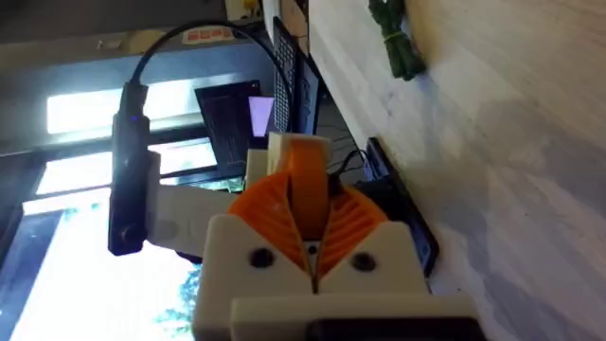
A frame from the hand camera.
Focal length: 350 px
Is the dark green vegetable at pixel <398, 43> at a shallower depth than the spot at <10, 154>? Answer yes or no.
yes

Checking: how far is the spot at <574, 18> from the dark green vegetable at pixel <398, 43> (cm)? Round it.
It comes to 18 cm.

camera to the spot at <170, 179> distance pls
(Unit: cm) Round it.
Estimated at 334 cm.

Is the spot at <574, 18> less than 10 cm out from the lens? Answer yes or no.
no

